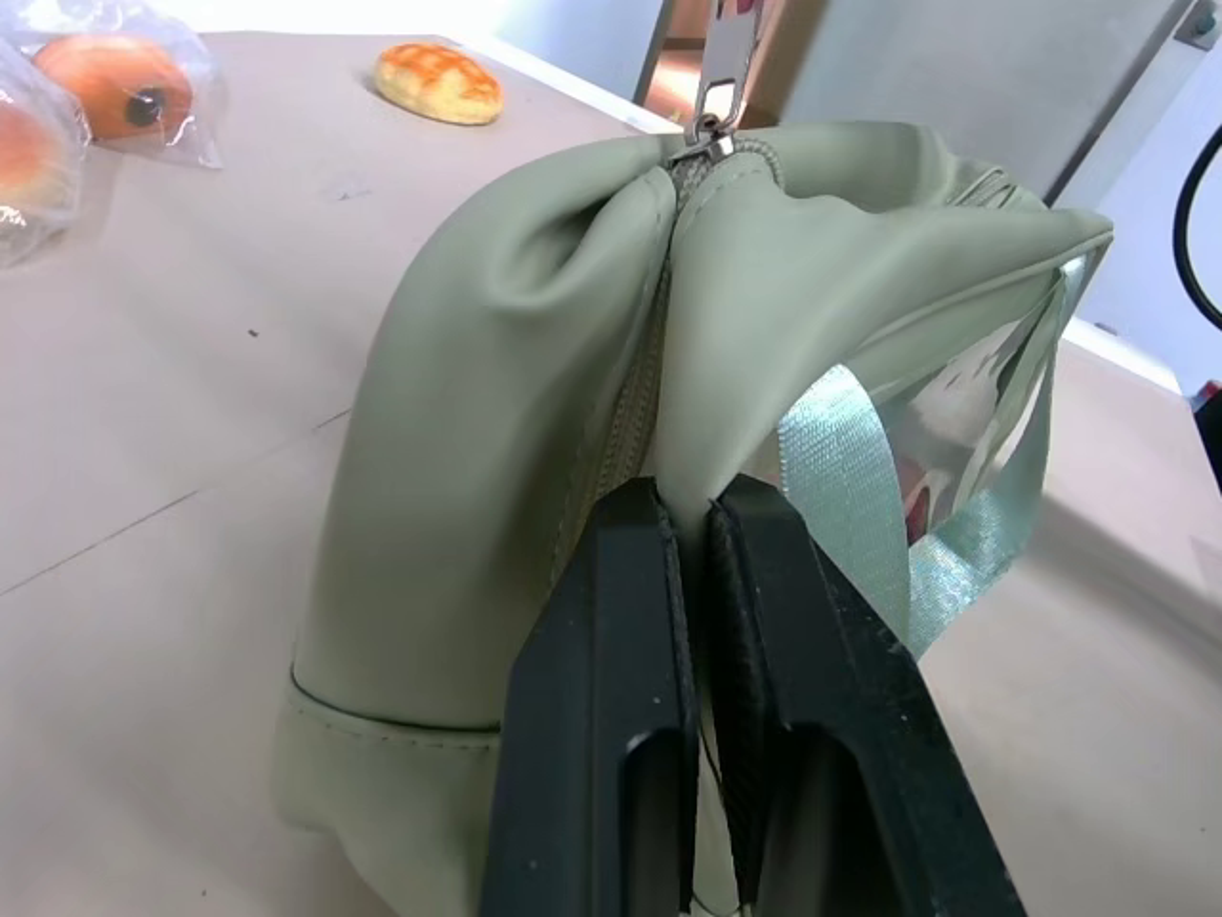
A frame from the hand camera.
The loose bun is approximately 98 mm in width.
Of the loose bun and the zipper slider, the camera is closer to the zipper slider.
